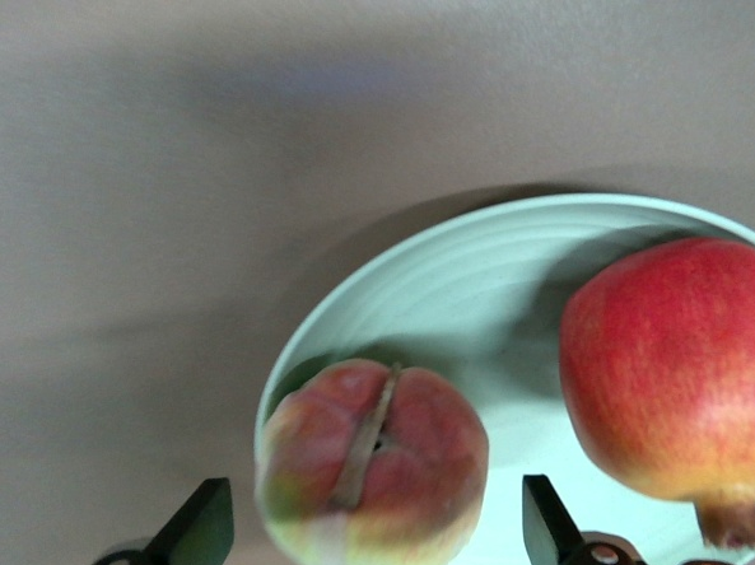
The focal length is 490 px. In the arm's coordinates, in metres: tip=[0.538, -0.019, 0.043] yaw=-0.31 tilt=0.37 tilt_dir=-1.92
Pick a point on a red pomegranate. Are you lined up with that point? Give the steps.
Red pomegranate: at (694, 369)
Where the gripper would land: (378, 486)
Offset right in the image: about 0.085 m
Offset up in the image: about 0.055 m
Image right, in the arm's axes = (cos(yaw), sin(yaw)) = (cos(-0.31), sin(-0.31)) = (0.952, -0.305)
Image up, in the arm's axes = (-sin(yaw), cos(yaw)) = (0.305, 0.952)
Move = offset right * image right + offset up * image up = 0.085 * (0.952, -0.305) + 0.055 * (0.305, 0.952) = (0.098, 0.026) m
Goal = tip + move = (0.538, -0.019) + (0.098, 0.026) = (0.636, 0.007) m
Length of the move = sqrt(0.098^2 + 0.026^2) = 0.101 m
Lined up (within 0.02 m)? 0.101 >= 0.02, so no
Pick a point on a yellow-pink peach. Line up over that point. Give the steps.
Yellow-pink peach: at (372, 472)
Where the gripper would land: (378, 486)
Offset right in the image: about 0.000 m
Offset up in the image: about 0.020 m
Image right, in the arm's axes = (cos(yaw), sin(yaw)) = (cos(-0.31), sin(-0.31)) = (0.952, -0.305)
Image up, in the arm's axes = (-sin(yaw), cos(yaw)) = (0.305, 0.952)
Move = offset right * image right + offset up * image up = 0.000 * (0.952, -0.305) + 0.020 * (0.305, 0.952) = (0.006, 0.019) m
Goal = tip + move = (0.538, -0.019) + (0.006, 0.019) = (0.544, 0.000) m
Length of the move = sqrt(0.006^2 + 0.019^2) = 0.01992 m
Lined up already (within 0.02 m)? 0.01992 < 0.02, so yes
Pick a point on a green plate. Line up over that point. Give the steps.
Green plate: at (458, 293)
Where the gripper would land: (378, 486)
Offset right in the image: about 0.028 m
Offset up in the image: about 0.050 m
Image right, in the arm's axes = (cos(yaw), sin(yaw)) = (cos(-0.31), sin(-0.31)) = (0.952, -0.305)
Image up, in the arm's axes = (-sin(yaw), cos(yaw)) = (0.305, 0.952)
Move = offset right * image right + offset up * image up = 0.028 * (0.952, -0.305) + 0.050 * (0.305, 0.952) = (0.042, 0.039) m
Goal = tip + move = (0.538, -0.019) + (0.042, 0.039) = (0.580, 0.020) m
Length of the move = sqrt(0.042^2 + 0.039^2) = 0.057 m
Lined up already (within 0.02 m)? 0.057 >= 0.02, so no
